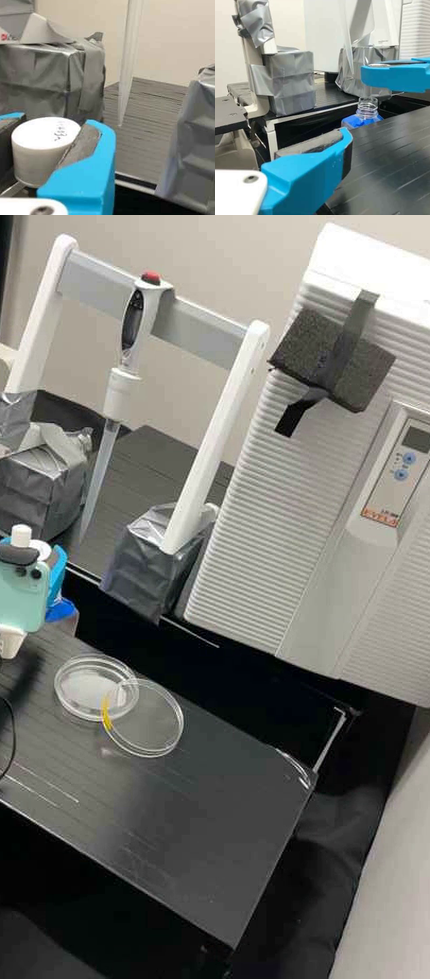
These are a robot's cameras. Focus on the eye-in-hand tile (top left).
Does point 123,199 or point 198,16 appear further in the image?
point 198,16

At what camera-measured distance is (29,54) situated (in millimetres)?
316

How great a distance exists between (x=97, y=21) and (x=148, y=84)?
264 mm

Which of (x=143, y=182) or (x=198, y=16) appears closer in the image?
(x=143, y=182)

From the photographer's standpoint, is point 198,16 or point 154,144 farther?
point 198,16

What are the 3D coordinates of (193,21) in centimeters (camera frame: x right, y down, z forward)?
(22.4, -22.3, 75.6)

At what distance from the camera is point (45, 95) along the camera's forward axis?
317mm

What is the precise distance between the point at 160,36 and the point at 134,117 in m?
0.392

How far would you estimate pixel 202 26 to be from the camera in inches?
29.49

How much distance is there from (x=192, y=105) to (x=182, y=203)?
9.0 cm

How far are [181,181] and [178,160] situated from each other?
0.019m

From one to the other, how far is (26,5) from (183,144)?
225mm

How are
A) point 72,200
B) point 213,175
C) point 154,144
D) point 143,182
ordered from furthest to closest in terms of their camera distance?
point 154,144, point 143,182, point 213,175, point 72,200

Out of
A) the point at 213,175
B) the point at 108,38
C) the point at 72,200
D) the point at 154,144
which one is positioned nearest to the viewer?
the point at 72,200

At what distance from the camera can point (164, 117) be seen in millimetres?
505

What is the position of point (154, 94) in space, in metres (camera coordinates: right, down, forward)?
(0.105, -0.030, 0.668)

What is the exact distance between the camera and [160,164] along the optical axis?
33.9 centimetres

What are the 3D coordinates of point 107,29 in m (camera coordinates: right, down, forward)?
(0.001, -0.228, 0.871)

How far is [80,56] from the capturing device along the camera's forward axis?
0.325 m

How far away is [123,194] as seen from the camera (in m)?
0.319

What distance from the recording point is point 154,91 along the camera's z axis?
69.0cm

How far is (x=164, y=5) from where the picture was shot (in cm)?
78.1

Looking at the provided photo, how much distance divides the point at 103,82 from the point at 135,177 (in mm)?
139
